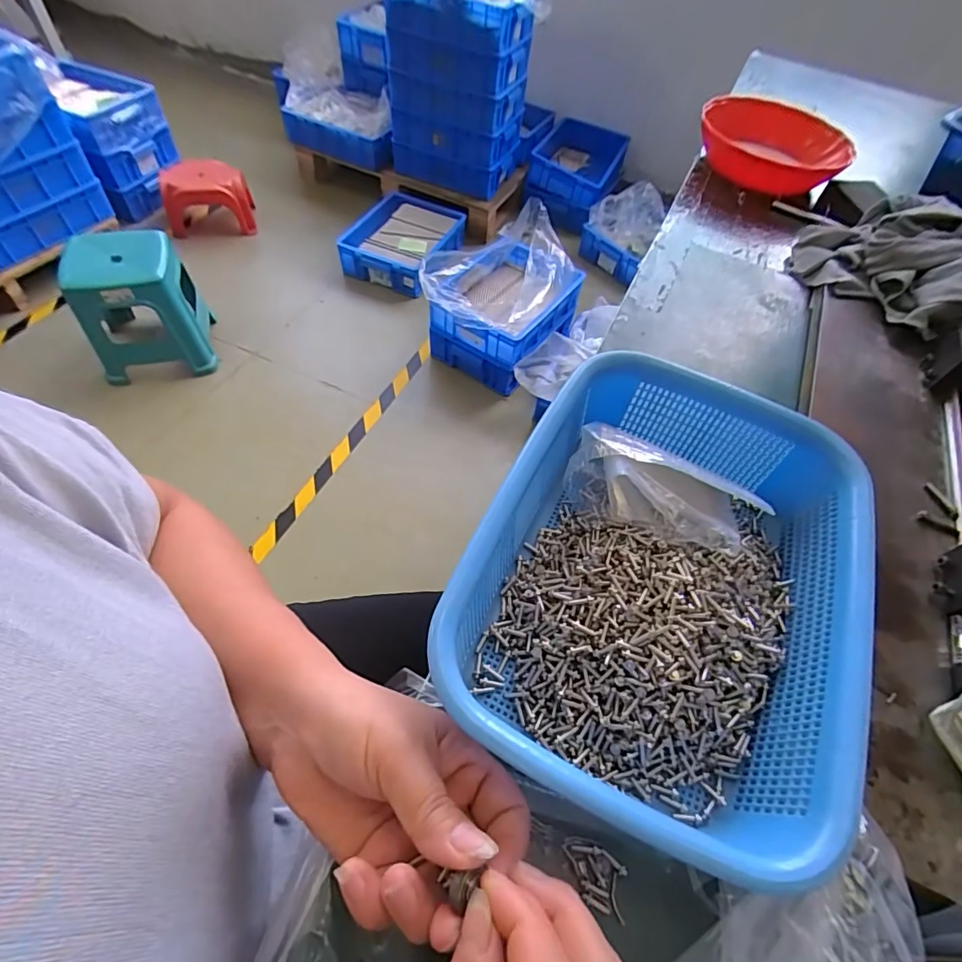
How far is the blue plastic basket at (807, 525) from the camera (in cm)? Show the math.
Edge pixels: (440, 598), (862, 810)
Real size ≈ 28.9 cm
Apparent size = √((862 − 440)² + (810 − 598)²) = 472 px
Focal length ≈ 490 px
Distance = focal length × real size ÷ apparent size = 490 × 28.9 ÷ 472 = 30.0 cm
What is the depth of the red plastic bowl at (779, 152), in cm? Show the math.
Edge pixels: (700, 119), (851, 164)
Real size ≈ 22.3 cm
Apparent size = √((851 − 700)² + (164 − 119)²) = 158 px
Distance = focal length × real size ÷ apparent size = 490 × 22.3 ÷ 158 = 69.2 cm
